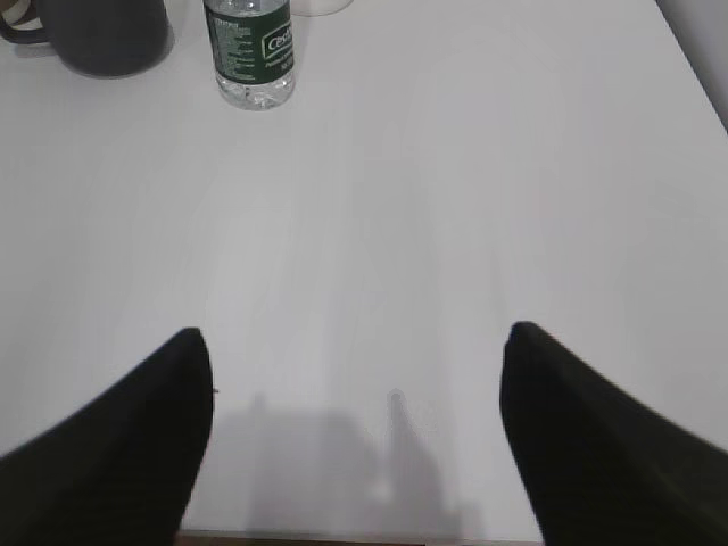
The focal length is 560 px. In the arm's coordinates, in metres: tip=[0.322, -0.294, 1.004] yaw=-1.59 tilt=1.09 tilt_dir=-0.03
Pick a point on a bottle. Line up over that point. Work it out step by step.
Bottle: at (251, 34)
Spot straight below the gripper: (353, 543)
Offset right in the picture ≈ -0.062 m
Offset up in the picture ≈ 0.280 m
Picture right, in the arm's axes = (cos(yaw), sin(yaw)) = (cos(-1.59), sin(-1.59)) = (-0.019, -1.000)
Picture up, in the arm's axes = (-sin(yaw), cos(yaw)) = (1.000, -0.019)
Move = offset right × picture right + offset up × picture up = -0.062 × (-0.019, -1.000) + 0.280 × (1.000, -0.019) = (0.281, 0.057) m
New position = tip + move = (0.322, -0.294) + (0.281, 0.057) = (0.603, -0.237) m
Distance to move = √(0.281² + 0.057²) = 0.287 m
Lined up before moving (within 0.02 m)? 0.287 ≥ 0.02, so no
